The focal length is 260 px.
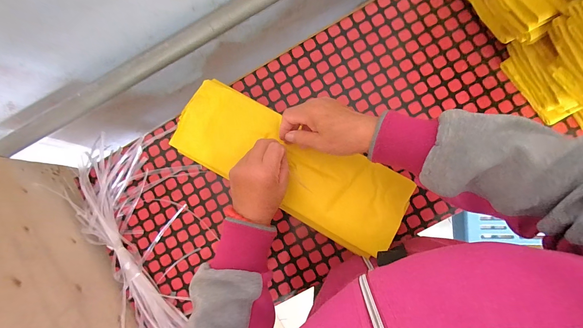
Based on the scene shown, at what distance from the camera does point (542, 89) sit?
1.356 feet

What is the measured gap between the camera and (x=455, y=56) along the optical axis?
0.459 meters

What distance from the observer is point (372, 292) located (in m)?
0.209

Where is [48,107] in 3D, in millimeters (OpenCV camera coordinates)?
(-495, -115, 523)

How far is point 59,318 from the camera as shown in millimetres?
381

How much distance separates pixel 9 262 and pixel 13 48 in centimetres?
32.5

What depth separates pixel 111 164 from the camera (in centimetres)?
52.7

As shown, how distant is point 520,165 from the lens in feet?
0.750

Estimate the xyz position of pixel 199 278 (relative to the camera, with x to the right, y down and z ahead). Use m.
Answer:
(-0.110, 0.137, 0.307)

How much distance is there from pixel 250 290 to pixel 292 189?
0.488ft

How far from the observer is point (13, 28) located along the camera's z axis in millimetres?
374

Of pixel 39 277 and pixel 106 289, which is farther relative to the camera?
pixel 106 289

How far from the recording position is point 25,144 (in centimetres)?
54.3

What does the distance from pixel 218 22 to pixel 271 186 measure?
1.037 feet

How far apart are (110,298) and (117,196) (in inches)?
7.43

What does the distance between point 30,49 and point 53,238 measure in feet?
1.052

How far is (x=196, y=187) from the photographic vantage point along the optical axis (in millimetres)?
502

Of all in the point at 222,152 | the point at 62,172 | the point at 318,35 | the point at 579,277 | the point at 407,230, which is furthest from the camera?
the point at 62,172

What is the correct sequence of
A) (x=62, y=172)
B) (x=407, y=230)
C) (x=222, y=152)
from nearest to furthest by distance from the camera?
(x=222, y=152)
(x=407, y=230)
(x=62, y=172)

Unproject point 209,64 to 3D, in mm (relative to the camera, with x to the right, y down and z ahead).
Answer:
(-198, -240, 618)

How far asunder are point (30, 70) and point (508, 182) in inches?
27.52

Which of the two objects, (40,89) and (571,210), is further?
(40,89)
